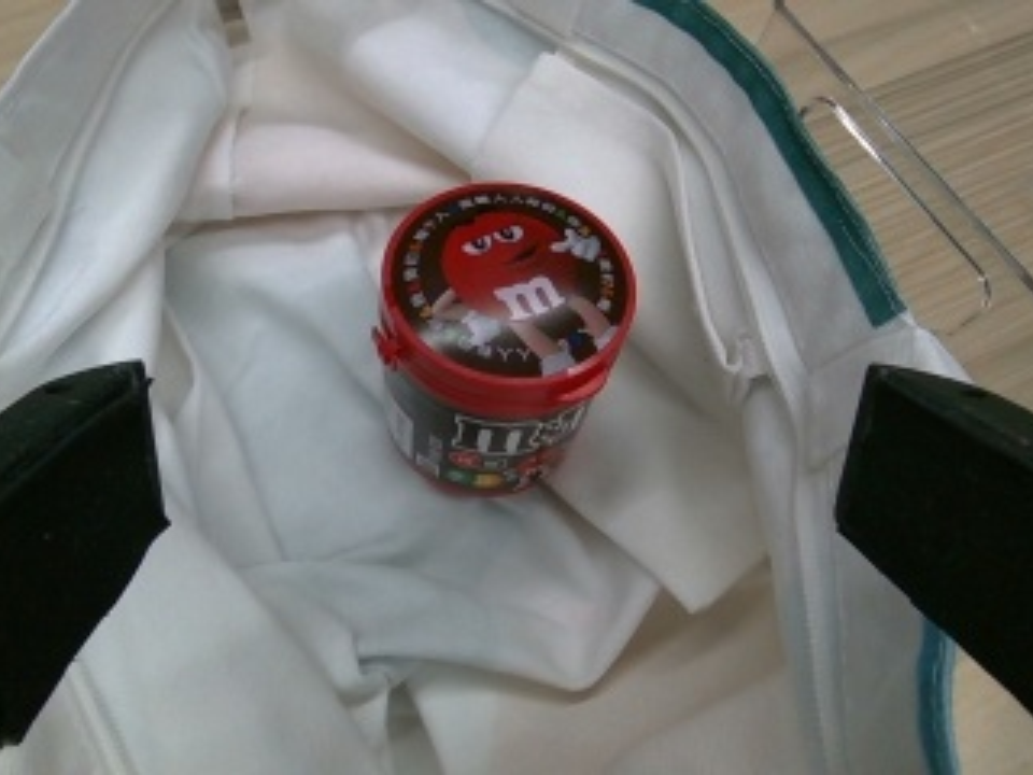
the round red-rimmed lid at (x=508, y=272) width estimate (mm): 62
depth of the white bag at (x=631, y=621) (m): 0.198
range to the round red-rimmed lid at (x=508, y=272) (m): 0.173
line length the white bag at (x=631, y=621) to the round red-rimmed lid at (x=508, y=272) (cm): 10.5
